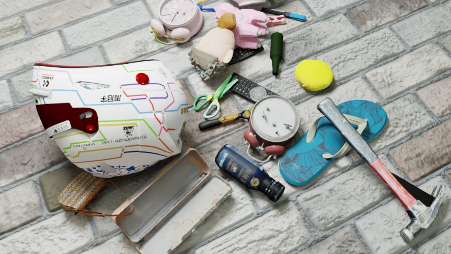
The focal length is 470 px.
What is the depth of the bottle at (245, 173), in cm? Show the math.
Edge pixels: (218, 151), (281, 195)
Physical size ≈ 16.3 cm
Apparent size = √((281 − 218)² + (195 − 151)²) = 77 px
Depth = focal length × physical size ÷ apparent size = 470 × 16.3 ÷ 77 = 99.5 cm
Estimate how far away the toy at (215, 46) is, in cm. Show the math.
Edge pixels: (235, 15), (191, 63)
Physical size ≈ 15.7 cm
Apparent size = √((235 − 191)² + (63 − 15)²) = 65 px
Depth = focal length × physical size ÷ apparent size = 470 × 15.7 ÷ 65 = 113.5 cm
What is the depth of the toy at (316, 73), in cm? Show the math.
Edge pixels: (294, 75), (333, 75)
Physical size ≈ 9.4 cm
Apparent size = 333 − 294 = 39 px
Depth = focal length × physical size ÷ apparent size = 470 × 9.4 ÷ 39 = 113.3 cm
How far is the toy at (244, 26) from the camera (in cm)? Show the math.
Edge pixels: (215, 16), (267, 16)
Physical size ≈ 13.6 cm
Apparent size = 267 − 215 = 52 px
Depth = focal length × physical size ÷ apparent size = 470 × 13.6 ÷ 52 = 122.9 cm
